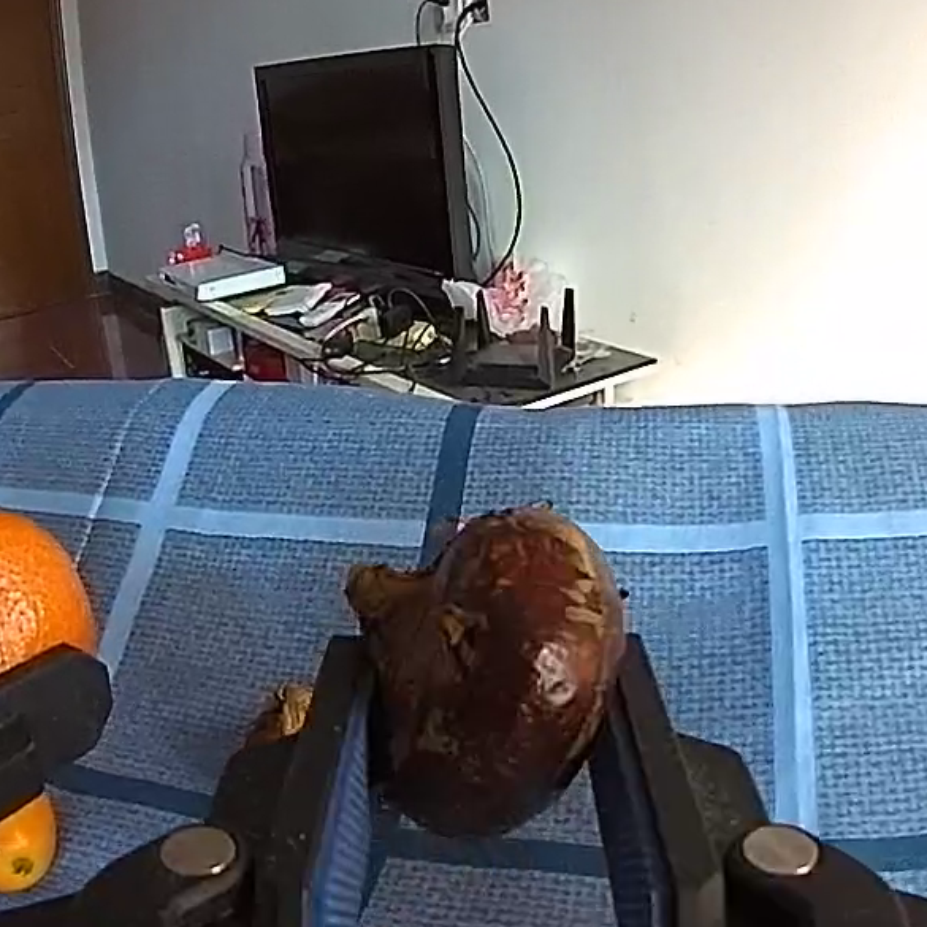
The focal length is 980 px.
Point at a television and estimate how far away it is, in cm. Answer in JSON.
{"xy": [363, 133], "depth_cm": 187.7}
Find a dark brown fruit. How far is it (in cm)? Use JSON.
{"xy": [495, 648], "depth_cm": 9.8}
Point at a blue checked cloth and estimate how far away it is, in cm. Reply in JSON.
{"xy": [900, 612], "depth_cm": 24.8}
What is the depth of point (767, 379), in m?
1.450
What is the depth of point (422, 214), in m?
1.790
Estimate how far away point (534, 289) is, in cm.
169.3
